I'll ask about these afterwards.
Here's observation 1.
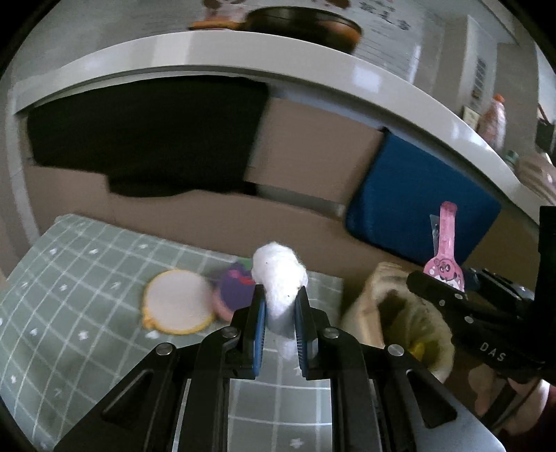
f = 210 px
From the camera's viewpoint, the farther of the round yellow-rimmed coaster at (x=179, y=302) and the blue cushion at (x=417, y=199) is the blue cushion.
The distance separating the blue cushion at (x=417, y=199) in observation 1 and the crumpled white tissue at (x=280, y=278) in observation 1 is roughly 11.9 inches.
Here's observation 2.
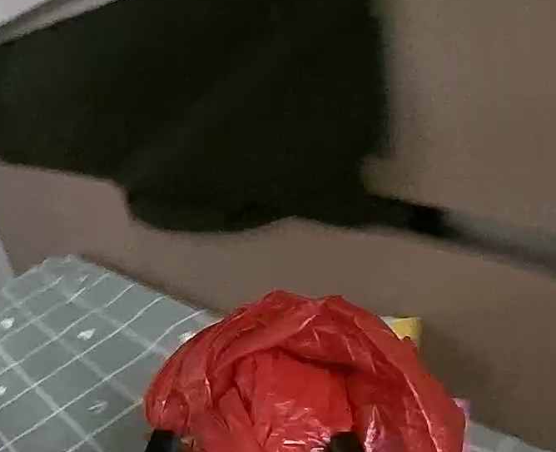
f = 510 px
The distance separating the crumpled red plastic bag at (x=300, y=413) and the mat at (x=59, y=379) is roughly 13.7 inches.
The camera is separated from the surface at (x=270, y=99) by 11.2 inches.
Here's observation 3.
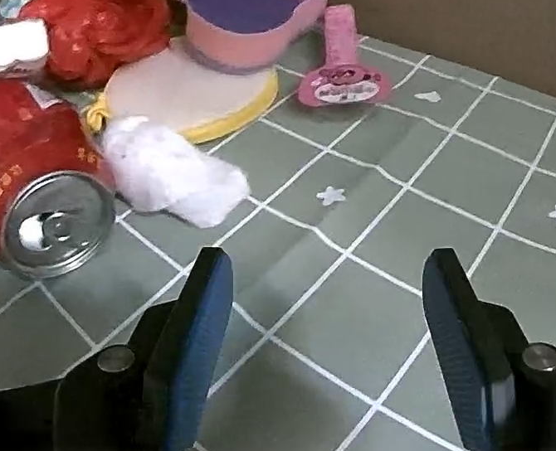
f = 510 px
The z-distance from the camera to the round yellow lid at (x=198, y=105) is 10.4 inches.
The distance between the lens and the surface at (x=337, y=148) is 10.0 inches.
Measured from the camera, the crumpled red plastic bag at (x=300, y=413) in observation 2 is 4.0 inches away.
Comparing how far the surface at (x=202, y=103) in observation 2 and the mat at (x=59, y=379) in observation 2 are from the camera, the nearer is the surface at (x=202, y=103) in observation 2.
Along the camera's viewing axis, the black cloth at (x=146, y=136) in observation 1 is 9.6 inches out.
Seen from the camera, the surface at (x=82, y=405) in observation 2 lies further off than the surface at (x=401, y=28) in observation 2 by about 4.6 inches.
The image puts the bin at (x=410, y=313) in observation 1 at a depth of 13.9 inches.
